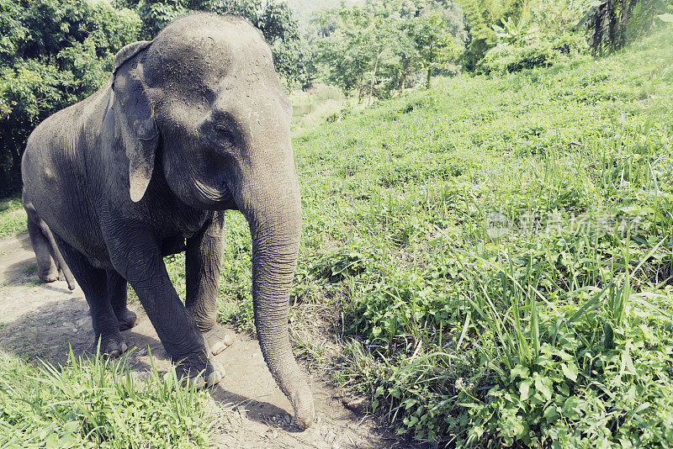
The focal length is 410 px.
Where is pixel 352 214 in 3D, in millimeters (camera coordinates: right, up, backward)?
(182, 107, -4562)

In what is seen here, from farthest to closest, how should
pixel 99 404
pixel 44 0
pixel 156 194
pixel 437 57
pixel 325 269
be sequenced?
pixel 437 57 > pixel 44 0 > pixel 325 269 > pixel 156 194 > pixel 99 404

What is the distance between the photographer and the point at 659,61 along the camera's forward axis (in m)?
5.77

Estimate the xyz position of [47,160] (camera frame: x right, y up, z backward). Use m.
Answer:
(-2.40, 0.53, -3.43)

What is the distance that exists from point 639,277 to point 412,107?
341 inches

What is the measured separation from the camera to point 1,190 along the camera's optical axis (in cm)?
1253

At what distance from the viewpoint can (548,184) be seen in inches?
133

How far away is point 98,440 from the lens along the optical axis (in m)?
2.12

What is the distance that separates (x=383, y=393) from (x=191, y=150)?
1.85 m

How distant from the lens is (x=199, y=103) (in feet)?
7.40

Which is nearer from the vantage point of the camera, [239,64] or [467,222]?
[239,64]

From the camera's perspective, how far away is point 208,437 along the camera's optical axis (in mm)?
2344

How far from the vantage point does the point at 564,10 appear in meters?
16.3

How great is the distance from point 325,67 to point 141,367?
2037 cm

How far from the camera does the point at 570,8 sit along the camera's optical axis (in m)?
16.0

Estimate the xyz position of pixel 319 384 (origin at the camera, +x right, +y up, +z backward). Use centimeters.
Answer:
(-12, -115, -296)

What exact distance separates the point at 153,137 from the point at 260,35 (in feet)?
3.00

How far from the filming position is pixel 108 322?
383 cm

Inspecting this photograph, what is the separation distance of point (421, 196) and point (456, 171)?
918 millimetres

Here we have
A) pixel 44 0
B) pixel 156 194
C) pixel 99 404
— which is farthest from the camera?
pixel 44 0

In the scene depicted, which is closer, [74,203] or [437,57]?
[74,203]

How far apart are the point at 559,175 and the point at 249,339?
3.05 meters

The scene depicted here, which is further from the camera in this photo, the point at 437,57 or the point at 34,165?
the point at 437,57
